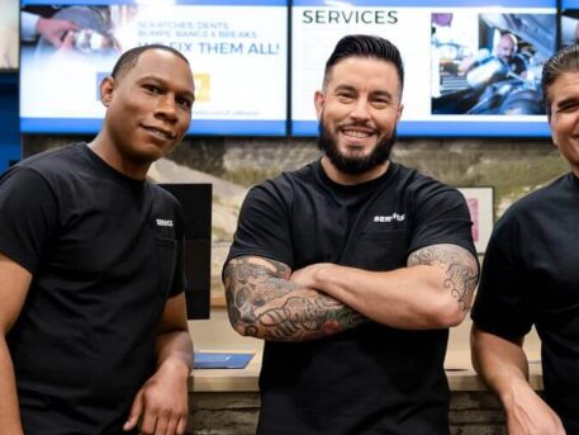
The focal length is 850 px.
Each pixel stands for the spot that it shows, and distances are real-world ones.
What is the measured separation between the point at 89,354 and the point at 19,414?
163mm

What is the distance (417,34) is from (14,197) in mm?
2905

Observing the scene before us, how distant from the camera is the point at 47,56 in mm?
4276

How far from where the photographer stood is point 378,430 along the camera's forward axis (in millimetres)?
1644

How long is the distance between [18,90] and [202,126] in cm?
99

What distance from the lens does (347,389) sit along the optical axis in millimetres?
1665

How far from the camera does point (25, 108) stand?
4.28m

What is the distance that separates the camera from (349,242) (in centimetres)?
176

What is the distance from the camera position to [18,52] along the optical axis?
14.4ft

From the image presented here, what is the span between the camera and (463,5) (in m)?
4.16

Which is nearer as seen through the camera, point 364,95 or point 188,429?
point 364,95

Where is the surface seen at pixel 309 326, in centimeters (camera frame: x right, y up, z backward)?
(4, -21, -164)

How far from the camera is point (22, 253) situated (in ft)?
5.36

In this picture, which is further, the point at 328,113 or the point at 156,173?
the point at 156,173

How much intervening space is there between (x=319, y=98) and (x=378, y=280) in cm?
43

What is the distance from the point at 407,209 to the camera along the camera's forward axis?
5.77ft

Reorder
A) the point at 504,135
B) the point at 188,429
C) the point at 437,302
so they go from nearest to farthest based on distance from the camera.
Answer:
the point at 437,302 → the point at 188,429 → the point at 504,135

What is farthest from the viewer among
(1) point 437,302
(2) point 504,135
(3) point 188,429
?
(2) point 504,135

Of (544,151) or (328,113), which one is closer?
(328,113)

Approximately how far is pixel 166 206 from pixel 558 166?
9.23 feet

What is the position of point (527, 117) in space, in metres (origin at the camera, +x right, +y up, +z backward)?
(1.18, 0.50, -4.14)

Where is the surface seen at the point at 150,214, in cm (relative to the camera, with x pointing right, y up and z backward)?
(-29, 1, -183)

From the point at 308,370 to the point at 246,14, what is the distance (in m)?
2.88
